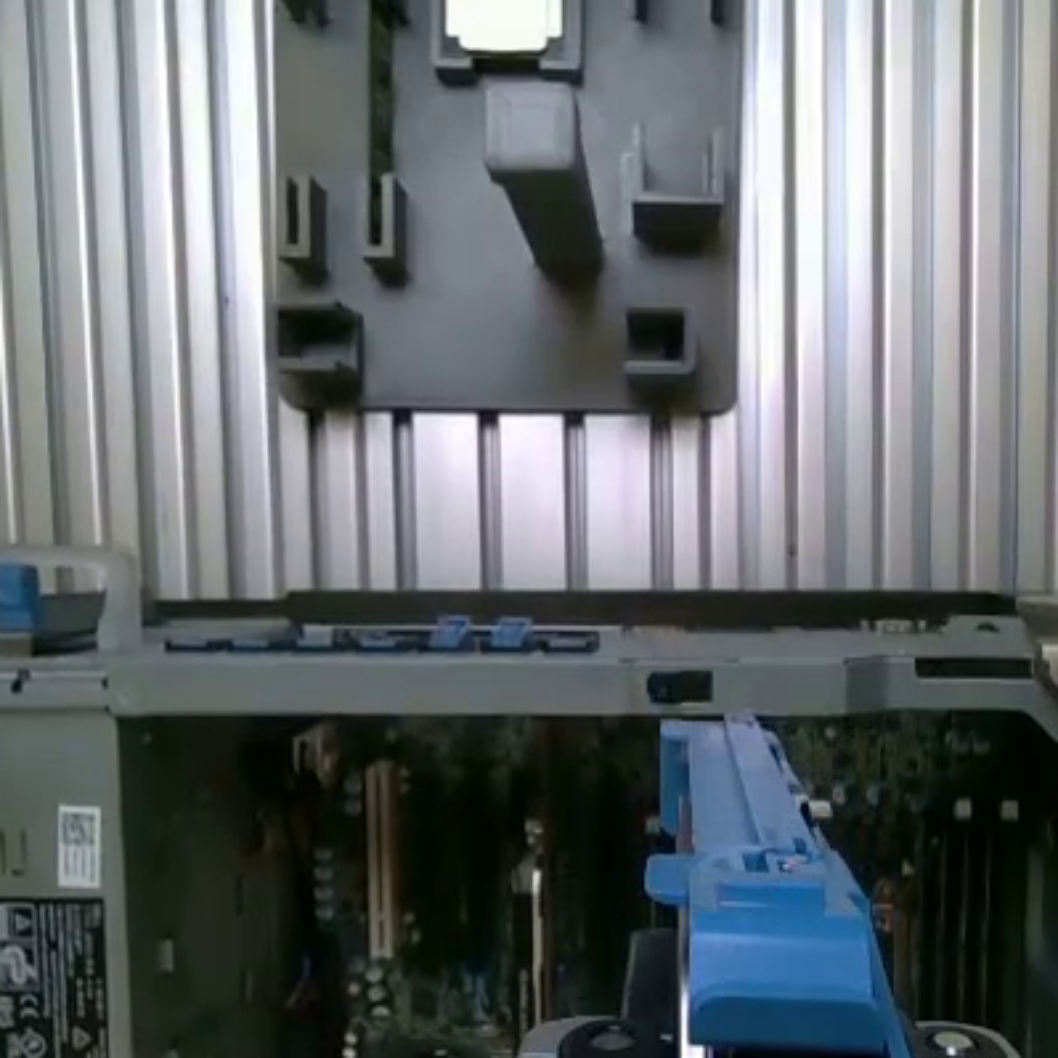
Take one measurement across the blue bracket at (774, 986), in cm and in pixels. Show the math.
Actual size ~ 2.1 cm
Endpoints: (688, 1001), (882, 969)
Size in the image = sqrt((882 - 688)**2 + (1001 - 969)**2) = 197 px
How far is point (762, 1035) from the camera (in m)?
0.105
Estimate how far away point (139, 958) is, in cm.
33.4
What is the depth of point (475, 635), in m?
0.357
